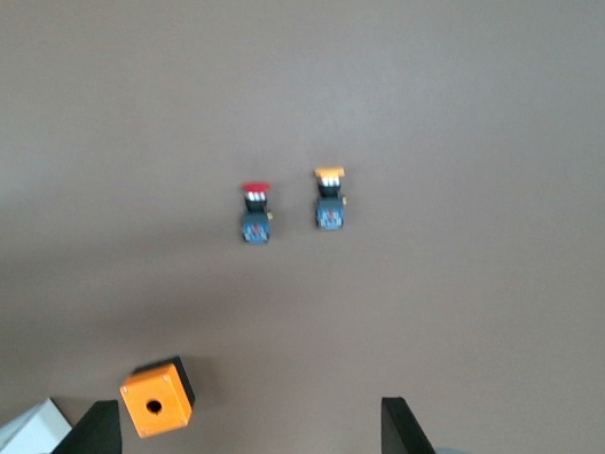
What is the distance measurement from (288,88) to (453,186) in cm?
25.8

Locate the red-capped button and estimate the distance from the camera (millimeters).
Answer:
[256, 211], 597 millimeters

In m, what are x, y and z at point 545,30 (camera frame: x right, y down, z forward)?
(0.311, -0.252, 0.591)

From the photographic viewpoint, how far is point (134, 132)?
23.10 inches

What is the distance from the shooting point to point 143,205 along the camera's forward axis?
602 millimetres

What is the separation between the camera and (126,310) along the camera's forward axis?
623mm

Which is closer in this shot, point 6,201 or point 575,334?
point 6,201

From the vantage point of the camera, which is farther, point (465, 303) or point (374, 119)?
point (465, 303)

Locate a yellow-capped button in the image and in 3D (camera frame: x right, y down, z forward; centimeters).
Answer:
(331, 201), at (3.7, -3.3, 58.6)

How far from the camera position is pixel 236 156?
0.598 meters

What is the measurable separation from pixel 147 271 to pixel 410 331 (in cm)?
38.9

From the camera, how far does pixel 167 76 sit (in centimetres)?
57.7

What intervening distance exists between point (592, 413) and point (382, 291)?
381 millimetres

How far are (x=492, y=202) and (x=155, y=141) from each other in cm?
46.6

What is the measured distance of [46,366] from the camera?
0.630 meters

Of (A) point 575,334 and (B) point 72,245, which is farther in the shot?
(A) point 575,334

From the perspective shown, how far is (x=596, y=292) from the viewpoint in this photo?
0.649m

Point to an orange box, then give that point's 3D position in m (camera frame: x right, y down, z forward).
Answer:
[157,398], at (-0.197, 0.233, 0.582)

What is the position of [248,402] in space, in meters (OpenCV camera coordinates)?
(-0.082, 0.265, 0.653)

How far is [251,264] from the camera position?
2.038 ft
